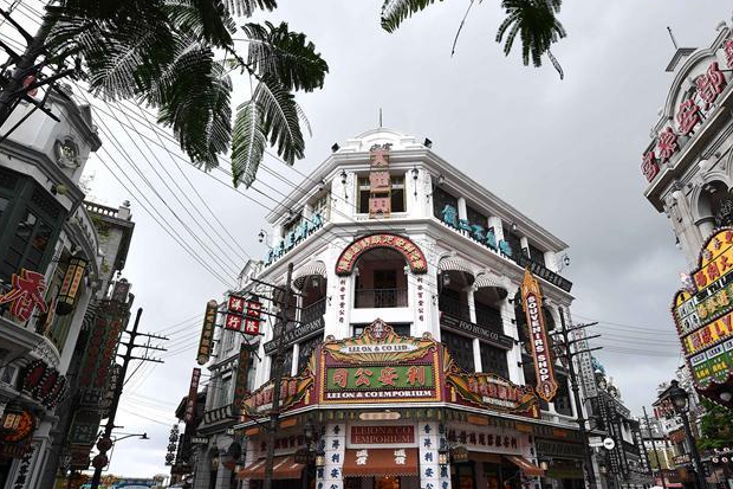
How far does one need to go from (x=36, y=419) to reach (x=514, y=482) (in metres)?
19.8

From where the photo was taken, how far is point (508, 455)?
1820cm

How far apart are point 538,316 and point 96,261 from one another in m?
19.7

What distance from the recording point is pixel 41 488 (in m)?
17.7

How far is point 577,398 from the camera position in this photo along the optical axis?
1909 centimetres

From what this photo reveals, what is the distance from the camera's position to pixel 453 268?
834 inches

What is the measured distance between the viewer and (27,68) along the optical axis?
4225mm

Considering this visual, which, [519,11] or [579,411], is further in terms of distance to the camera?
[579,411]

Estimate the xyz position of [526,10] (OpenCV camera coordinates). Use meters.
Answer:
(0.95, -1.36, 2.64)

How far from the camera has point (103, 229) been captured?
23073 mm

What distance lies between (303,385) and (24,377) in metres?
9.25

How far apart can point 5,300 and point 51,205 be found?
3.67 meters

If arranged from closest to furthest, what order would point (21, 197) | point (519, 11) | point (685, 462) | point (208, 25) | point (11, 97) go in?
1. point (519, 11)
2. point (208, 25)
3. point (11, 97)
4. point (21, 197)
5. point (685, 462)

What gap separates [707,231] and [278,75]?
46.1 feet

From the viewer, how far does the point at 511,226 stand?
2763cm

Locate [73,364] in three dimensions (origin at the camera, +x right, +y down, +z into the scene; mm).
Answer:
(-15057, 6286, 22399)

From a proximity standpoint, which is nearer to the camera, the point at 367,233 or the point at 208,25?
the point at 208,25

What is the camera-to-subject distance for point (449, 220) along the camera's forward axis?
74.5 feet

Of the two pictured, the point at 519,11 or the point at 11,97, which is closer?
the point at 519,11

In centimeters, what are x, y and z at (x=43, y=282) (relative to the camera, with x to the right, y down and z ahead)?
(-830, 105, 1143)

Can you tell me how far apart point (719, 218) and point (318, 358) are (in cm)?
1487

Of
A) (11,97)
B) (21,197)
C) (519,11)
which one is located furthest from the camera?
(21,197)

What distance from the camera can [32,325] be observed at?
38.3 feet
